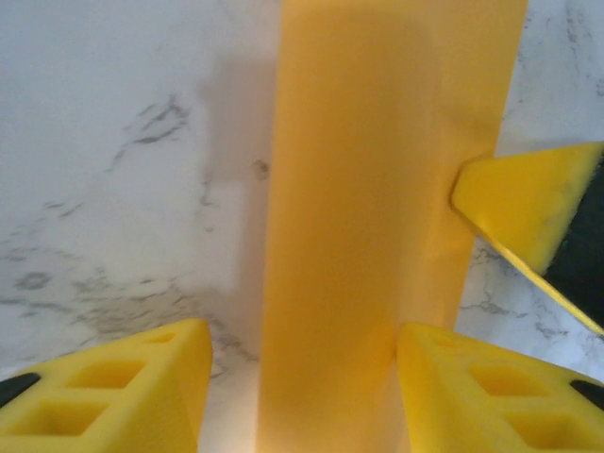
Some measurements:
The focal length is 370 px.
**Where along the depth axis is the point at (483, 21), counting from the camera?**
Around 5 inches.

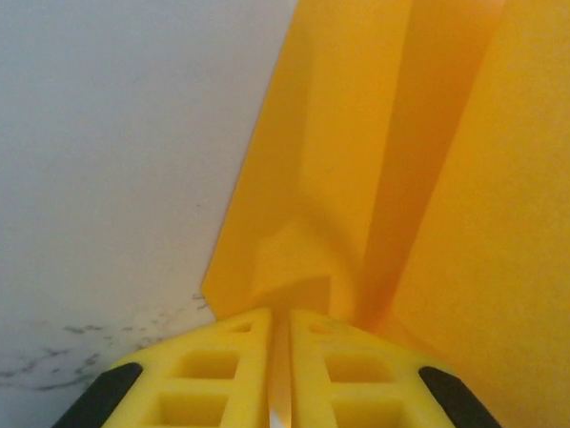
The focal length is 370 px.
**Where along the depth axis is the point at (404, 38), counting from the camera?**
Around 3 inches.

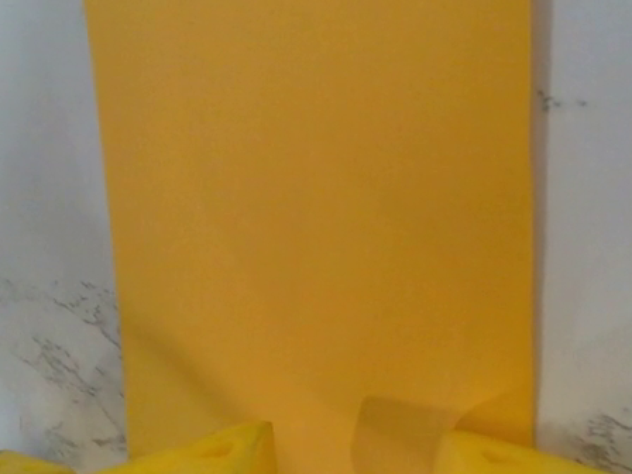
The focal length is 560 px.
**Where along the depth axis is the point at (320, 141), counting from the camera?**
Around 4 inches.

